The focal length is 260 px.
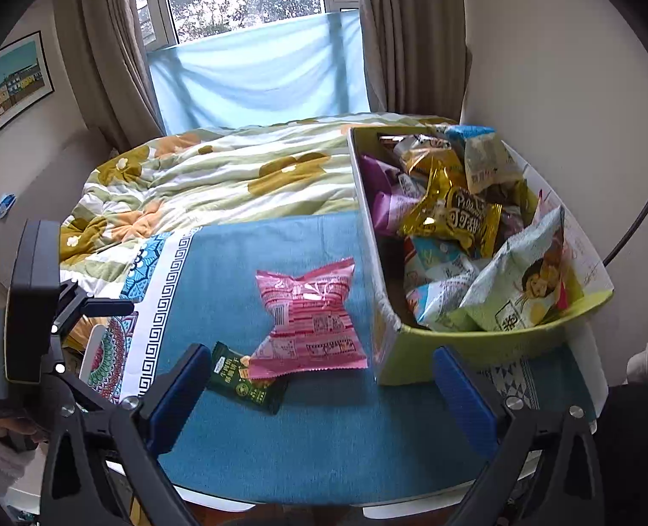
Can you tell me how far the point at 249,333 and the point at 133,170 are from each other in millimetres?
1136

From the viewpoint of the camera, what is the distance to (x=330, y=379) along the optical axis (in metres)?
0.246

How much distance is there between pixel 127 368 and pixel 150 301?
11.2cm

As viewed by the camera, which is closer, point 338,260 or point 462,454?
point 462,454

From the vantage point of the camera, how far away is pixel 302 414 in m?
0.224

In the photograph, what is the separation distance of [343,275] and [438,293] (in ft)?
0.338

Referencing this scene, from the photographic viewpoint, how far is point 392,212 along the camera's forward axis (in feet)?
0.809

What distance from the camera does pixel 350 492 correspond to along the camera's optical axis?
166mm

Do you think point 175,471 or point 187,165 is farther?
point 187,165

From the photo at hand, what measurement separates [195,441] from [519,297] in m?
0.335

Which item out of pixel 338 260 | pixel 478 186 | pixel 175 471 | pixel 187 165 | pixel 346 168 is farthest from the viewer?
pixel 187 165

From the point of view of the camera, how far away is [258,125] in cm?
129.0

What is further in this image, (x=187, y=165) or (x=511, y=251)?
(x=187, y=165)

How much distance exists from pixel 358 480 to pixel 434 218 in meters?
0.252

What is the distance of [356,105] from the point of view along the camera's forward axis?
134.2 cm

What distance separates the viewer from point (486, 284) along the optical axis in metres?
0.159

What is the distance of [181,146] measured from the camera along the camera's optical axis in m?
1.051

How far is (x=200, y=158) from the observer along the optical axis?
930mm

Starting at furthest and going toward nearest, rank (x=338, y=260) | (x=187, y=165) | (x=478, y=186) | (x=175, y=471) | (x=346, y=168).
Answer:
(x=187, y=165), (x=346, y=168), (x=338, y=260), (x=478, y=186), (x=175, y=471)

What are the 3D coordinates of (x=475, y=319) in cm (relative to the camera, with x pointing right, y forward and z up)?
(10.7, 15.9, -3.9)

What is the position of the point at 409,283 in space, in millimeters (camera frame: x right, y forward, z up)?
(85, 248, -20)

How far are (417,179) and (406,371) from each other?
19.6 centimetres

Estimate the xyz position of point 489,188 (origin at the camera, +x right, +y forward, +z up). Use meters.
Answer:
(0.219, 0.285, 0.100)
